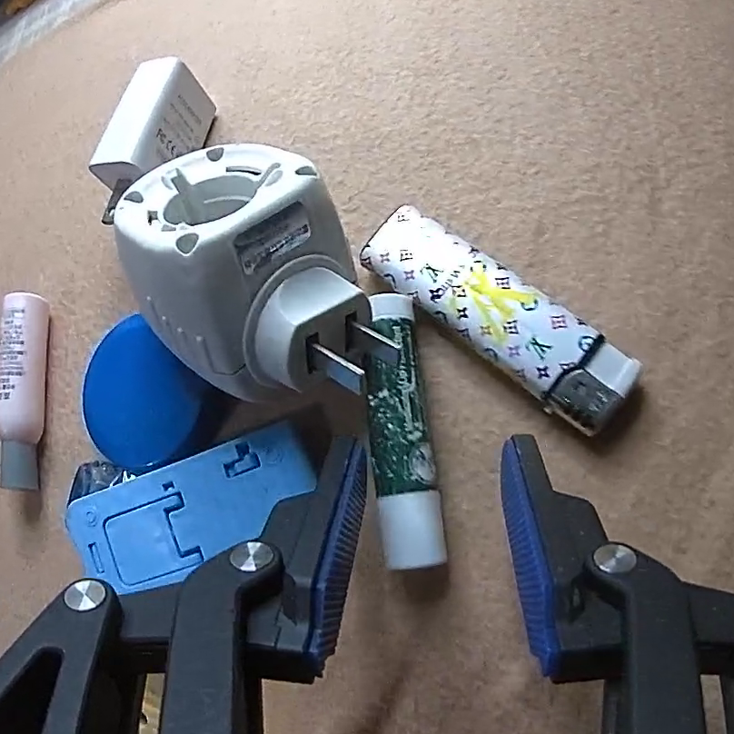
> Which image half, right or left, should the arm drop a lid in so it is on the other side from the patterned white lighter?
left
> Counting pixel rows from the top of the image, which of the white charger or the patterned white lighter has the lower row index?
the white charger
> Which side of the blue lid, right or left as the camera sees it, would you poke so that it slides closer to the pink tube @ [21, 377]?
right
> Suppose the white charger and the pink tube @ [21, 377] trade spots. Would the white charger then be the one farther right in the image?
no
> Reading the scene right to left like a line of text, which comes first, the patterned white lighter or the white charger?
the patterned white lighter
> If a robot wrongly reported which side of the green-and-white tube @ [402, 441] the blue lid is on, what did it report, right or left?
right
